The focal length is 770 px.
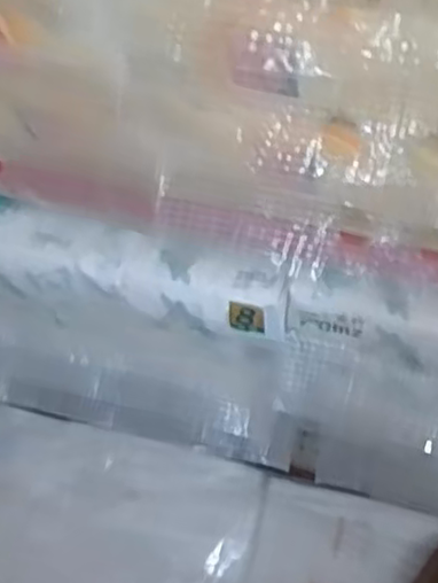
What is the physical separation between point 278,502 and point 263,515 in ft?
0.07

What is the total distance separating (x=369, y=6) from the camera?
0.34 metres

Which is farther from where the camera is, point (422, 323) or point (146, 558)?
point (146, 558)

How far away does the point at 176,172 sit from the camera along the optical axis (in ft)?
1.60

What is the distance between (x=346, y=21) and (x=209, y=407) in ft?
1.48

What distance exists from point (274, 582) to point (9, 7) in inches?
25.30

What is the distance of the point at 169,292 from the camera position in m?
0.57

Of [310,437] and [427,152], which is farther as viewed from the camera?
[310,437]

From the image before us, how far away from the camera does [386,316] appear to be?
0.52 meters

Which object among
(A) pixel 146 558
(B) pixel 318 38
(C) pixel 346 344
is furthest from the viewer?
(A) pixel 146 558

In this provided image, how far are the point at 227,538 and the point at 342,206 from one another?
1.712ft

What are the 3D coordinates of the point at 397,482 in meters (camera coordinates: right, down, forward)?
(0.166, 0.178, 0.697)

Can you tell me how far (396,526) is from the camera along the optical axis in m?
0.82

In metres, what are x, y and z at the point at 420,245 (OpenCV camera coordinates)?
(0.118, -0.027, 0.444)

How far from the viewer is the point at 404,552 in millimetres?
807

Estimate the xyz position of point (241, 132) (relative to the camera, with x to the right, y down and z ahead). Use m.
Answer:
(0.014, -0.092, 0.456)

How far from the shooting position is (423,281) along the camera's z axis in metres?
0.46

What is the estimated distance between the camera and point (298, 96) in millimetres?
405

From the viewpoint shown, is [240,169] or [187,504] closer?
[240,169]

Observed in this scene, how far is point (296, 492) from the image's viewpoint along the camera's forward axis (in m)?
0.86

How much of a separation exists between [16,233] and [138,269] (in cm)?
9.8

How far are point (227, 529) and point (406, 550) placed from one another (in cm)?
20.1

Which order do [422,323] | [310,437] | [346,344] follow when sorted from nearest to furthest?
[422,323] → [346,344] → [310,437]
